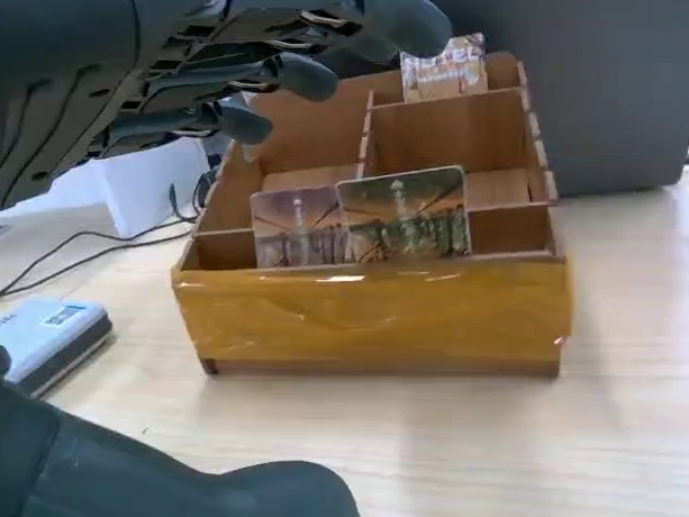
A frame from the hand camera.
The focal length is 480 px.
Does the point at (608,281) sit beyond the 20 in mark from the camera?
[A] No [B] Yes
A

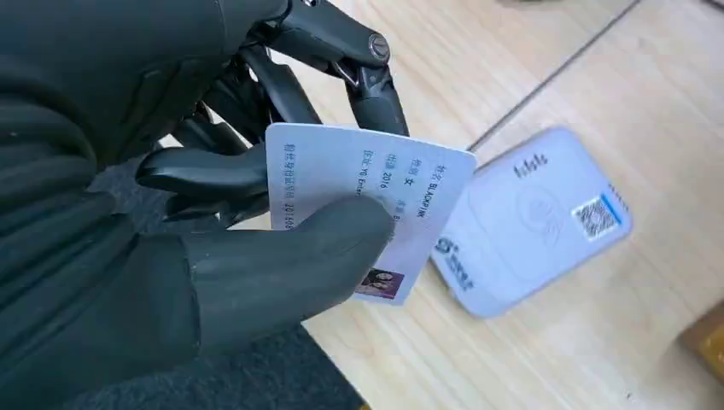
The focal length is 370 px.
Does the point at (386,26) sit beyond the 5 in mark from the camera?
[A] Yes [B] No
A

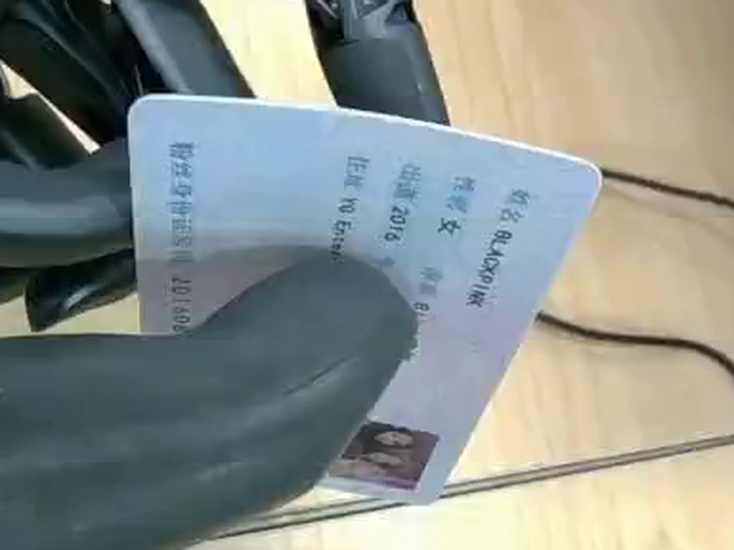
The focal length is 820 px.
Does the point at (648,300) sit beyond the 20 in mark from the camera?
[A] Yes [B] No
B

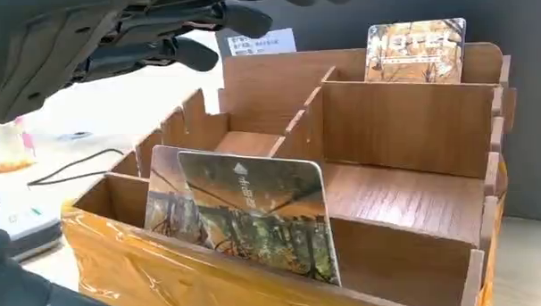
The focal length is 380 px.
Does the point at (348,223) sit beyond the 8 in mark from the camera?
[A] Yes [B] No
B

